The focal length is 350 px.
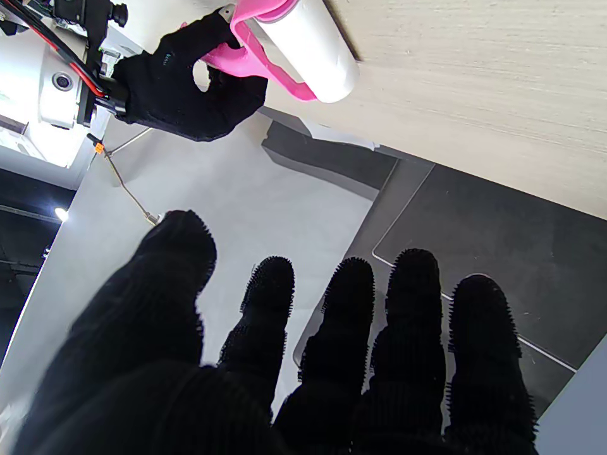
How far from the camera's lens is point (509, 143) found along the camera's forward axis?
0.300m

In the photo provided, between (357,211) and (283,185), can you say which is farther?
(283,185)

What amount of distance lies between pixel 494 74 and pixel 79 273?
1064mm

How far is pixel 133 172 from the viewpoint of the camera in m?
0.894

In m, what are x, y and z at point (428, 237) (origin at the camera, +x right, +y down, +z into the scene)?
(0.181, 0.015, 0.504)

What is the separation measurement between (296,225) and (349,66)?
397 millimetres

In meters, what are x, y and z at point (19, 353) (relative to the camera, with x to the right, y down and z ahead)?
(-0.844, 0.376, 0.995)

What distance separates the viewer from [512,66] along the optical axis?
0.684ft

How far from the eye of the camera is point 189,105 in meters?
0.293

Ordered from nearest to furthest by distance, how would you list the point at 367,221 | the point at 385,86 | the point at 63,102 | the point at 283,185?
the point at 63,102 → the point at 385,86 → the point at 367,221 → the point at 283,185

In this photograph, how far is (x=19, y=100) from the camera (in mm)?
245

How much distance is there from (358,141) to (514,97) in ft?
1.373

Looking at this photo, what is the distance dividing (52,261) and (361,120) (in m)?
0.972

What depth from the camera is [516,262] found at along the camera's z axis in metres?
0.435

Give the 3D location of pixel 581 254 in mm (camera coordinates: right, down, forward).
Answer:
(323, 32, 402)

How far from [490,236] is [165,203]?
0.726 metres

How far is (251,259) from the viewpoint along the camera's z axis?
2.257 feet

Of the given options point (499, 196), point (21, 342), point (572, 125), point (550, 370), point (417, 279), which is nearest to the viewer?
point (417, 279)

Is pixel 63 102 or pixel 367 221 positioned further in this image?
pixel 367 221

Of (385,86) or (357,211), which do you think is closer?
(385,86)

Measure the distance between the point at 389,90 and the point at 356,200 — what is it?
0.952ft

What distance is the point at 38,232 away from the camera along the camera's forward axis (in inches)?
204.80

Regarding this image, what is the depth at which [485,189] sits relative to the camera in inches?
19.07
